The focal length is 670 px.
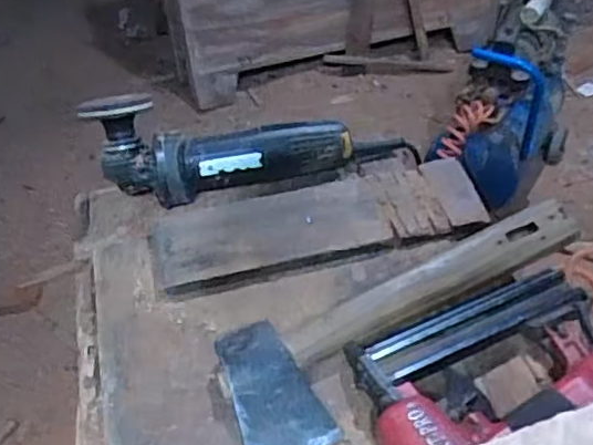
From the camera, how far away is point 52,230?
200.1cm

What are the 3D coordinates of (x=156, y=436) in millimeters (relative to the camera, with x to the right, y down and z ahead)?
(-110, 168, 524)

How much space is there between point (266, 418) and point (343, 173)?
0.331 metres

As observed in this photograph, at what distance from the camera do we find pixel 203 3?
7.479 ft

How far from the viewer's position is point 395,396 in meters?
0.489

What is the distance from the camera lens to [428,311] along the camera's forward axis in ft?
1.865

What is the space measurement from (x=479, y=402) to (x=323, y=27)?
208.5 centimetres

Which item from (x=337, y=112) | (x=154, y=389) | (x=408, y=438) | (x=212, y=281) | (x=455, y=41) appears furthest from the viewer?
(x=455, y=41)

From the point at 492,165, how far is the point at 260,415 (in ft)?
4.474

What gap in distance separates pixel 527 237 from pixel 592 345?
10.7 cm

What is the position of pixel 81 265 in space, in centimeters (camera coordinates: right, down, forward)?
(-22.1, 4.4, 68.1)

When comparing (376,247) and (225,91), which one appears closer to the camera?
(376,247)

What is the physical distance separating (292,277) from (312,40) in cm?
192.6

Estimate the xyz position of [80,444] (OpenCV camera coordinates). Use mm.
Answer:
(-180, 184, 550)

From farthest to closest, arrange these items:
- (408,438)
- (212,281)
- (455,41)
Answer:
1. (455,41)
2. (212,281)
3. (408,438)

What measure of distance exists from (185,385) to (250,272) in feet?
0.397

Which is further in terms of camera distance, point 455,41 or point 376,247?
point 455,41

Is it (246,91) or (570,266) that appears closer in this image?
(570,266)

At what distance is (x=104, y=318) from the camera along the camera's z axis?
600mm

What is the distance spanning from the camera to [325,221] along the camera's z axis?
64.8cm

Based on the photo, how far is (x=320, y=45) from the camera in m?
2.423

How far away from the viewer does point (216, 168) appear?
705 mm

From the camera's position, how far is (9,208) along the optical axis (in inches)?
81.88
